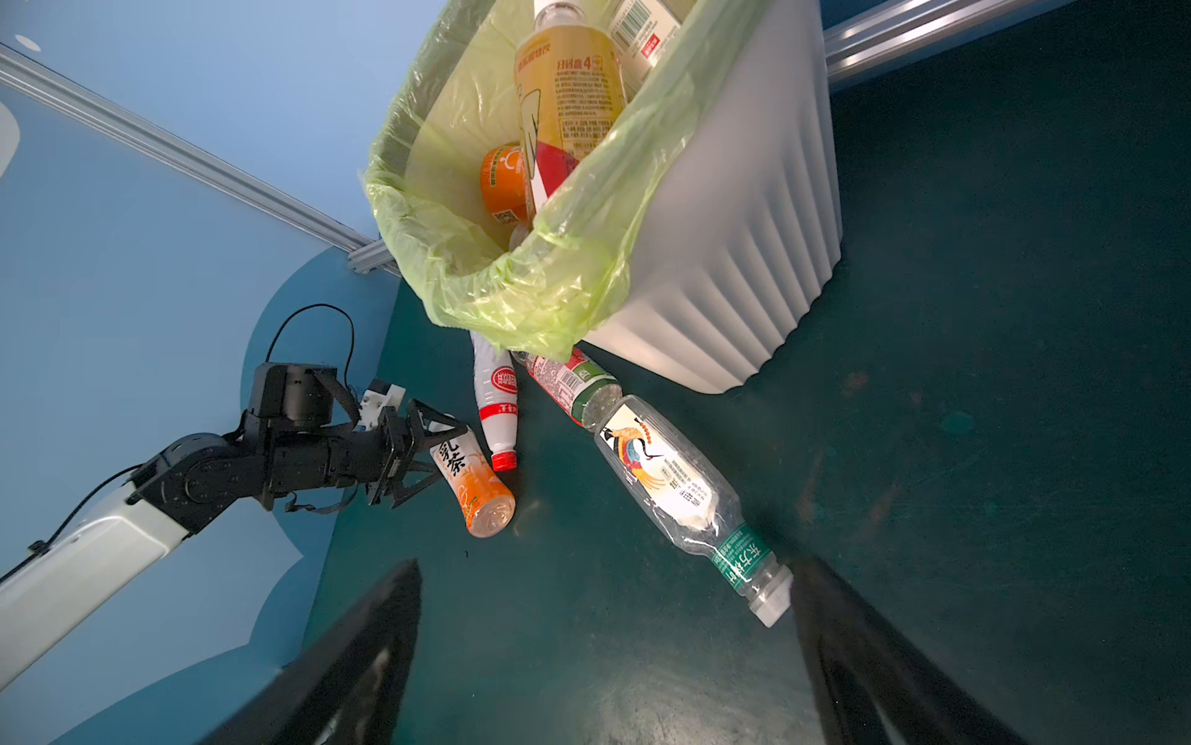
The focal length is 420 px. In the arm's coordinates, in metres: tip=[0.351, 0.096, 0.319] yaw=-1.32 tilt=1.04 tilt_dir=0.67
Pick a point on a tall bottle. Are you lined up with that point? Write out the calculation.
Tall bottle: at (568, 68)
Spot straight below the gripper: (822, 557)
Offset right in the picture: about -0.032 m
Offset up in the picture: about 0.223 m
Picture right, in the arm's axes = (cos(yaw), sin(yaw)) = (cos(-1.32), sin(-1.32)) = (0.248, -0.969)
Picture up, in the arm's axes = (-sin(yaw), cos(yaw)) = (0.969, 0.248)
Move = offset right * picture right + offset up * picture up = -0.032 * (0.248, -0.969) + 0.223 * (0.969, 0.248) = (0.208, 0.086) m
Target = tip + move = (0.351, 0.096) + (0.208, 0.086) = (0.559, 0.182) m
Distance to move = sqrt(0.208^2 + 0.086^2) = 0.225 m
Lined up (within 0.02 m)? 0.225 >= 0.02, so no
